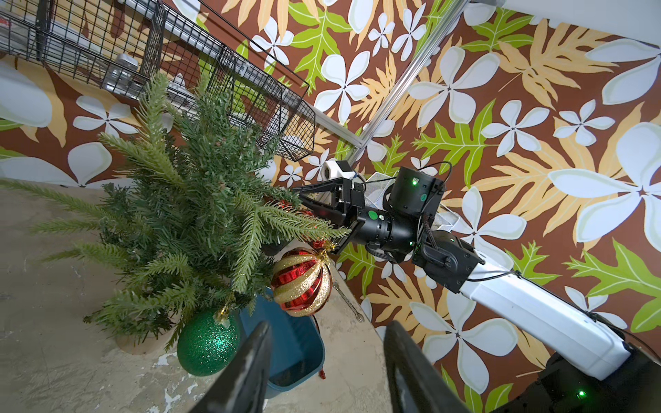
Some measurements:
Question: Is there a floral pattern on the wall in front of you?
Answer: Yes, there is.

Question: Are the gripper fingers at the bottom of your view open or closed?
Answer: The gripper fingers are open, with a gap between them.

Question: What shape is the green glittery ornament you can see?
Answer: The green glittery ornament is round, like a ball.

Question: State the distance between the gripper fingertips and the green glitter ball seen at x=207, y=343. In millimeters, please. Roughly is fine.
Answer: 181 mm

